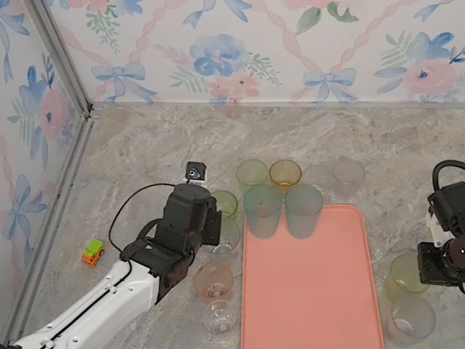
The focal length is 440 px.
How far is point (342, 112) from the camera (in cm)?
124.5
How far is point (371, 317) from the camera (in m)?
0.866
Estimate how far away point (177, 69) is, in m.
1.197
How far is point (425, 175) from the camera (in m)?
1.101
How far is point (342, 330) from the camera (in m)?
0.845
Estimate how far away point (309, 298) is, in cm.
88.4
